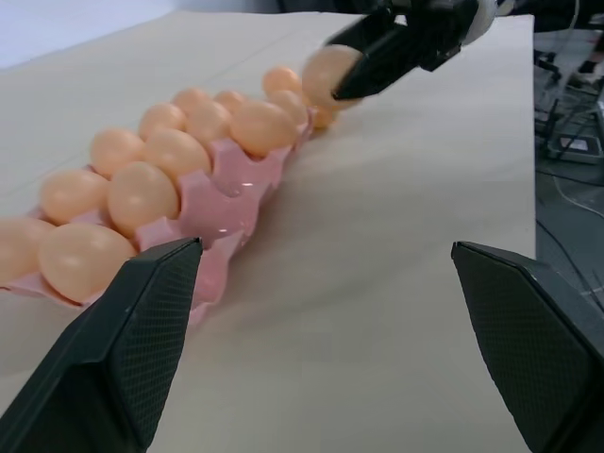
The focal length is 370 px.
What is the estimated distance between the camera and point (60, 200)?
18.3 centimetres

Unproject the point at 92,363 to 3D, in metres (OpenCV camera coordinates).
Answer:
(-0.031, 0.020, 0.055)

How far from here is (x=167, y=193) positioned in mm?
190

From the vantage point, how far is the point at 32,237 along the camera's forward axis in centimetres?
16.8

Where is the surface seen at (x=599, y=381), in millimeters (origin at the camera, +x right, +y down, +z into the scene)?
(45, 23, 56)

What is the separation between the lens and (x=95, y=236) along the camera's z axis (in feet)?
0.52

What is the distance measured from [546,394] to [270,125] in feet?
0.65

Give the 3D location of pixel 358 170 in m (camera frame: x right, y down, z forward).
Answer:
(0.042, -0.044, 0.281)

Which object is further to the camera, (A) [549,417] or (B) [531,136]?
(B) [531,136]

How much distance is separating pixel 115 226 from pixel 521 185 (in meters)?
0.26

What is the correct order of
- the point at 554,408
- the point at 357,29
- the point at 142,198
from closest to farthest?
the point at 554,408 < the point at 142,198 < the point at 357,29

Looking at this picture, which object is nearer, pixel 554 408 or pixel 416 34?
pixel 554 408

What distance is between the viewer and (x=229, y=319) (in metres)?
0.19

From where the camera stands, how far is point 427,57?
0.746ft

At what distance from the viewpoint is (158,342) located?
0.07 meters

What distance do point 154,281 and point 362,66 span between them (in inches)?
7.43

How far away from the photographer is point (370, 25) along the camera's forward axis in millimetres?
258

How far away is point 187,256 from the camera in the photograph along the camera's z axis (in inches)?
3.56

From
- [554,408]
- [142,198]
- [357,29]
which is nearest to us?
[554,408]

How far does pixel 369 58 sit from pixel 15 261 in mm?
209

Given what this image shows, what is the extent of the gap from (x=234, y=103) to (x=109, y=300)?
229mm

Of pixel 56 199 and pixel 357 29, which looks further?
pixel 357 29

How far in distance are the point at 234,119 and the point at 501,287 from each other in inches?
7.86
